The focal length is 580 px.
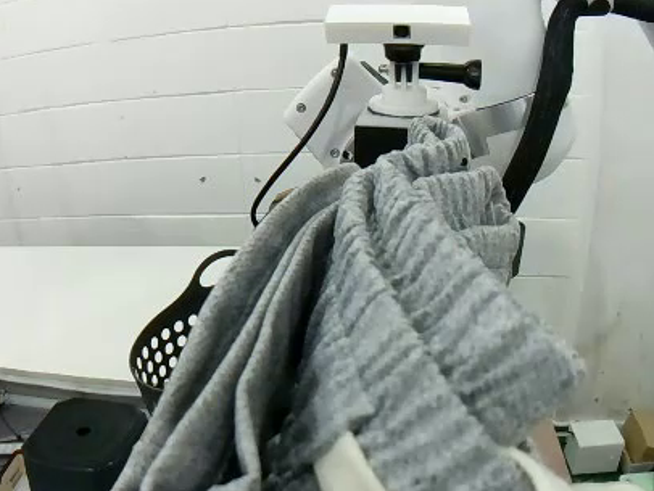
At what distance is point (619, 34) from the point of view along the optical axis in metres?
1.432

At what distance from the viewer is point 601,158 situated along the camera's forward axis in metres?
1.573

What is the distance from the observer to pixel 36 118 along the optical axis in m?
1.656

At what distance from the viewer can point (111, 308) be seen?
1.103 m

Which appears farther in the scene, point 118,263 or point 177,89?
point 177,89

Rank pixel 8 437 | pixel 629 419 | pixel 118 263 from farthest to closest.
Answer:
pixel 8 437 → pixel 629 419 → pixel 118 263

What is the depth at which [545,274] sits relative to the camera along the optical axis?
5.656 feet

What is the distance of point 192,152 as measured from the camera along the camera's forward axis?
64.93 inches

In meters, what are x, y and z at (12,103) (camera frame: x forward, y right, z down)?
(1.645, -0.994, -0.478)

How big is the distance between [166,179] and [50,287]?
22.88 inches

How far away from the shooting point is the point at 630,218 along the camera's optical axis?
5.329 ft

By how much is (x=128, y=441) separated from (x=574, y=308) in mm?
1383

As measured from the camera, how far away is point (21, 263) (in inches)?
52.79

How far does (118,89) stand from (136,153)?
0.203 m

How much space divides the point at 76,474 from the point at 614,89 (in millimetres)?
1679

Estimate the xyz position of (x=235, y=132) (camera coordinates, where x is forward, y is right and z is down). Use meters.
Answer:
(1.623, -0.253, -0.323)

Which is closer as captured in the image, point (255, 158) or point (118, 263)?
point (118, 263)

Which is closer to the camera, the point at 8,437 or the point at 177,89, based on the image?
the point at 177,89

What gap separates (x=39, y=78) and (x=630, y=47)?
174.9 centimetres

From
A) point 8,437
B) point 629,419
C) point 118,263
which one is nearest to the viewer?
point 118,263

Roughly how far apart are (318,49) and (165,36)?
43.4 cm

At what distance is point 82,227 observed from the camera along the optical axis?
5.805 ft

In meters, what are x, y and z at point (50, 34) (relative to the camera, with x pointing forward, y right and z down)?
(1.558, -0.818, -0.662)
